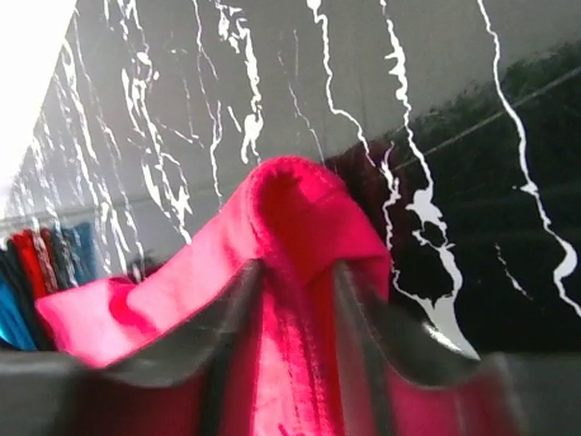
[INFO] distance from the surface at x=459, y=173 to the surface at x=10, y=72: 40 cm.
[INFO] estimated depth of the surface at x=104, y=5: 28 cm.
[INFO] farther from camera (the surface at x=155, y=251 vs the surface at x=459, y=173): The surface at x=155, y=251.
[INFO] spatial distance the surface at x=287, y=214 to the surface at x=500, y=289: 6 cm.
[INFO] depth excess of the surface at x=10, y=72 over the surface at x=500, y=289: 28 cm.
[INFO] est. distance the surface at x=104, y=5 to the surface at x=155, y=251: 14 cm.
